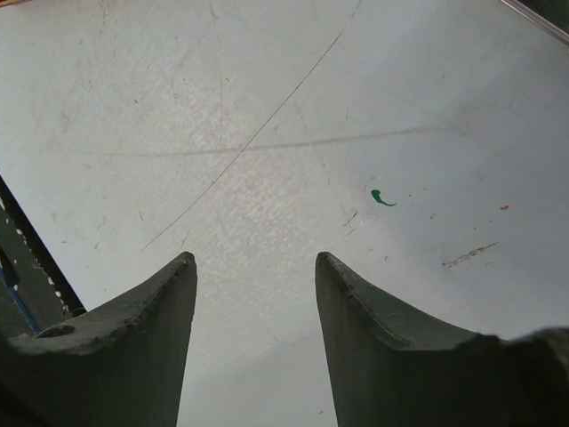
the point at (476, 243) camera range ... 18 cm
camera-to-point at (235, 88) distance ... 21 cm
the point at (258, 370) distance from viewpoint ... 25 cm
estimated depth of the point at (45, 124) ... 28 cm
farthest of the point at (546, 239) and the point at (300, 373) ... the point at (300, 373)
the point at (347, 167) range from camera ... 19 cm
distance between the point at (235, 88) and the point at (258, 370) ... 17 cm
